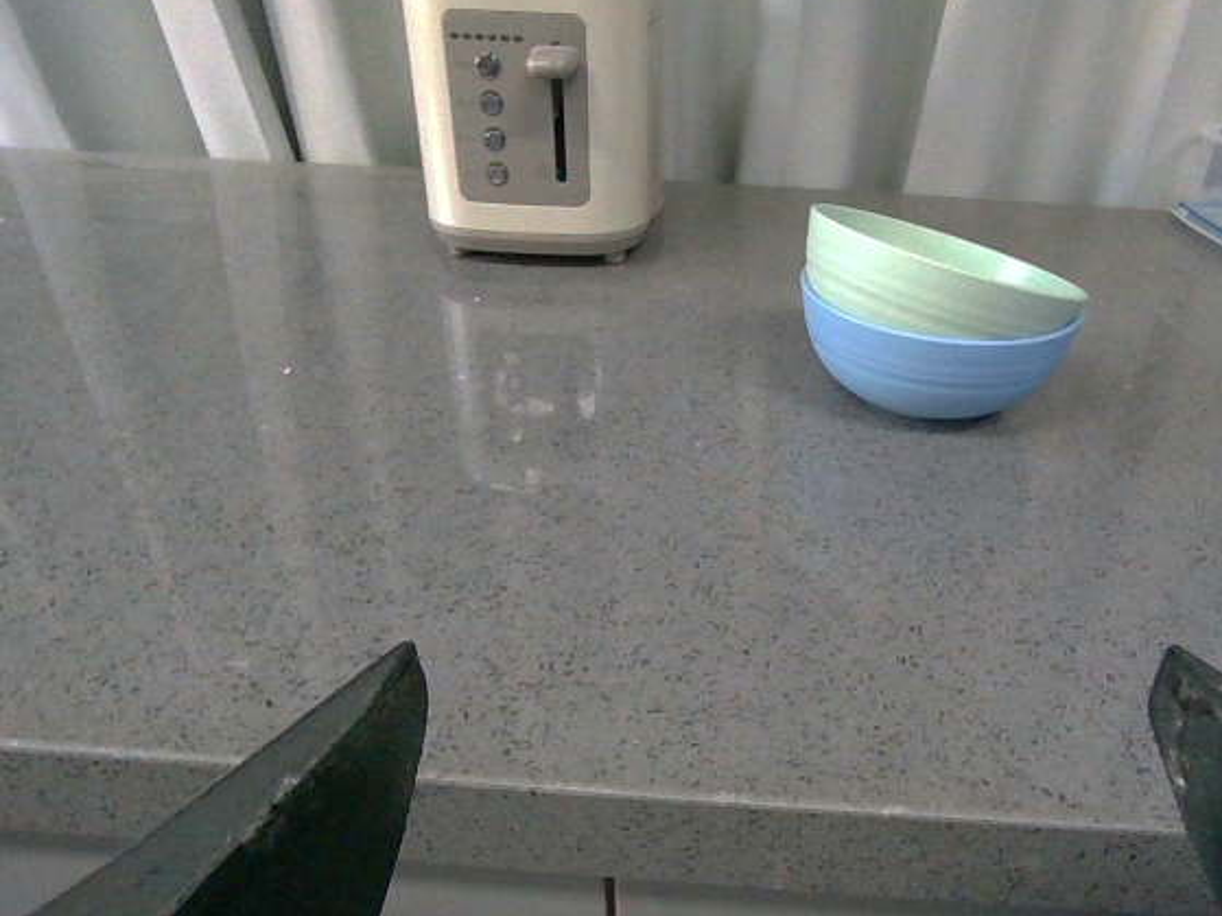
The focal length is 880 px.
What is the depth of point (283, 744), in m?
0.080
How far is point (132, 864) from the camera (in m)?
0.065
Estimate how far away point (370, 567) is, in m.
0.312
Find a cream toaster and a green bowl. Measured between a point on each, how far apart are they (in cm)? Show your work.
Cream toaster: at (530, 103), depth ≈ 51.9 cm
Green bowl: at (938, 278), depth ≈ 36.7 cm
Gap in the image plane ≈ 24.7 cm
Depth gap = 51.9 - 36.7 = 15.2 cm
Distance = sqrt(gap in the image plane^2 + depth gap^2) = sqrt(24.7^2 + 15.2^2) = 29.0 cm
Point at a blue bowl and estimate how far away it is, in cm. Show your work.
Pixel: (938, 363)
Opposite edges: (811, 339), (1052, 373)
Span in pixels = sqrt((1052 - 811)^2 + (373 - 339)^2) = 243 px
True span ≈ 11.1 cm
Distance from the camera = focal length * true span / span in pixels = 880 * 11.1 / 243 = 40.2 cm
